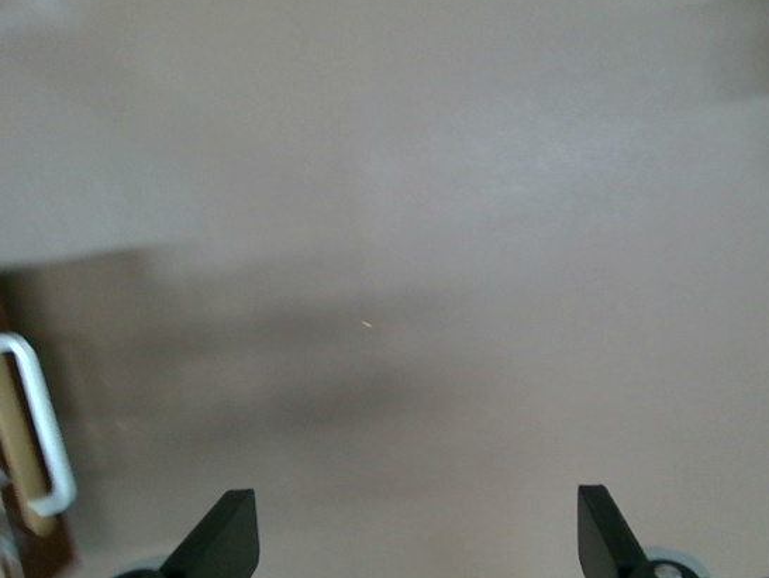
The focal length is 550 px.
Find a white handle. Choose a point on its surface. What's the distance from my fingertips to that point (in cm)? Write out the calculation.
Where the fingertips would meet: pixel (418, 496), depth ≈ 16.4 cm
White handle: pixel (61, 496), depth ≈ 51.1 cm
Forward = object depth - fingertip depth = 51.1 - 16.4 = 34.7 cm
Right of the fingertips ≈ -36.2 cm
Down from the fingertips ≈ 12.8 cm
Total distance = √(forward² + right² + down²) = √(34.7² + (-36.2)² + 12.8²) = 51.8 cm
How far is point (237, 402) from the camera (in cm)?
62.4
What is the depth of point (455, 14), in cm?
55.3
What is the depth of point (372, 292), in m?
0.600
